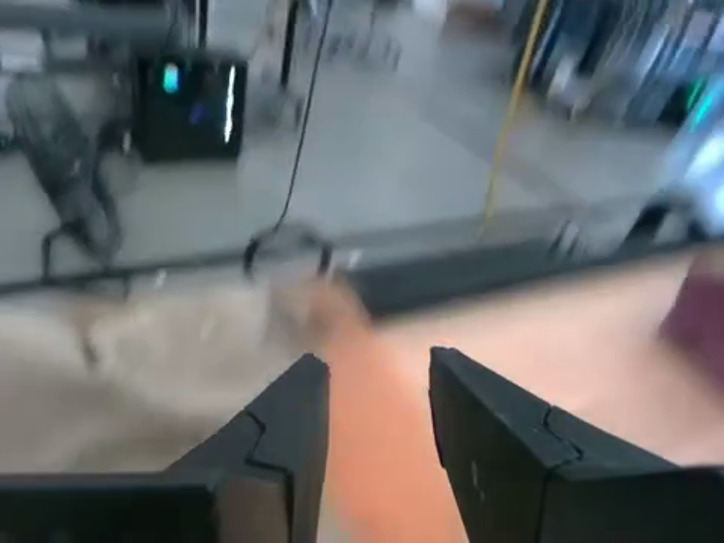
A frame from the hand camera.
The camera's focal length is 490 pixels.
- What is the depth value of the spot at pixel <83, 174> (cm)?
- Close to 143 cm.
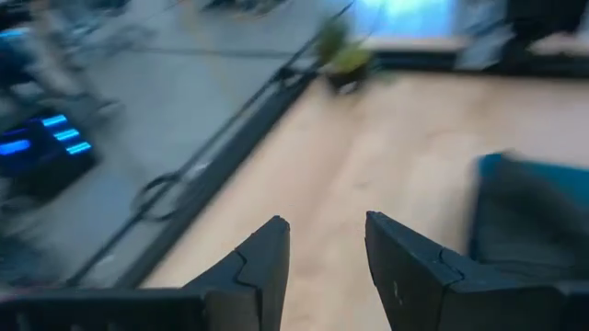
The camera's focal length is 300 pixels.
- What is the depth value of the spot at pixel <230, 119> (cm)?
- Close to 220 cm.
